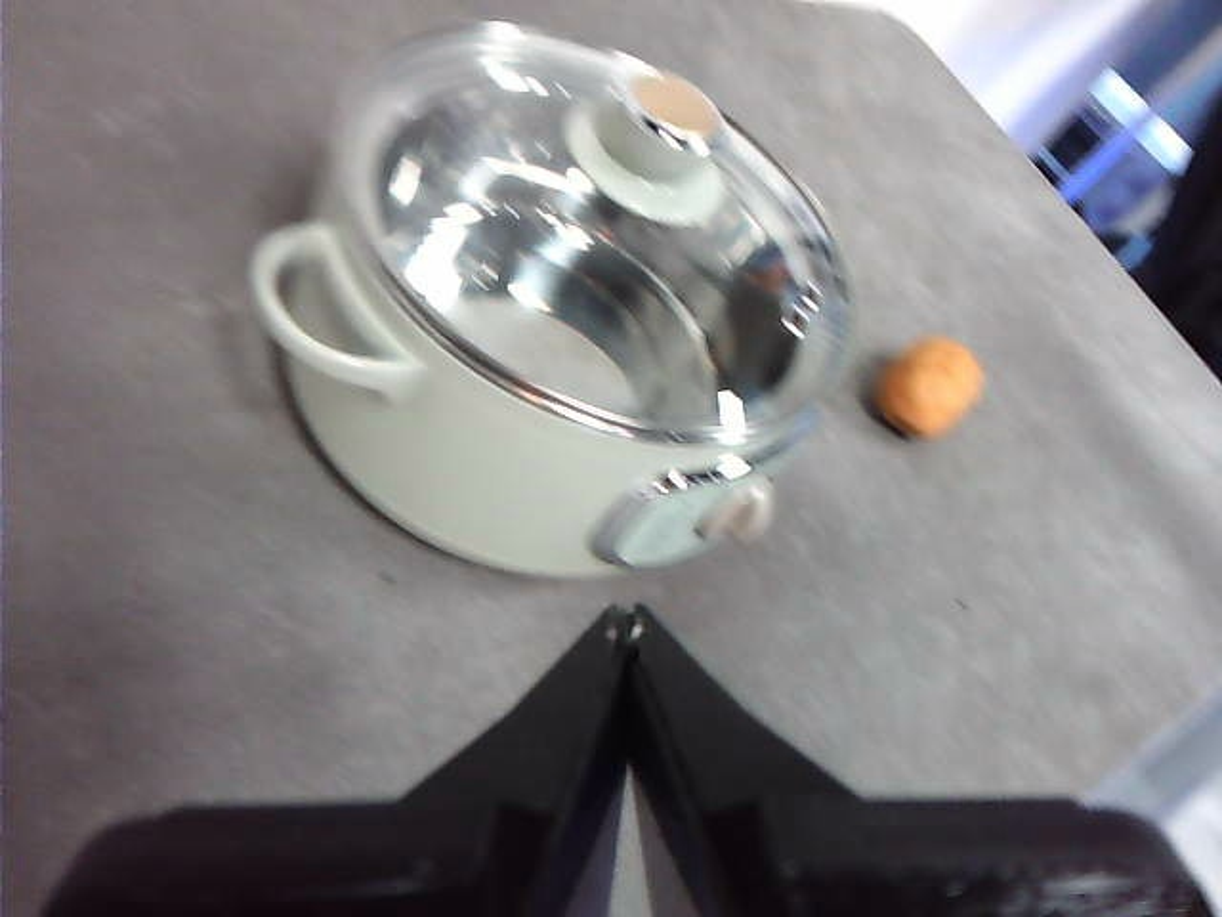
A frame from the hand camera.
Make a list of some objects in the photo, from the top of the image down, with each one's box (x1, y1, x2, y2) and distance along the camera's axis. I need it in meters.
- white pot with glass lid: [252, 23, 848, 575], 0.509 m
- orange fruit: [874, 336, 985, 437], 0.580 m

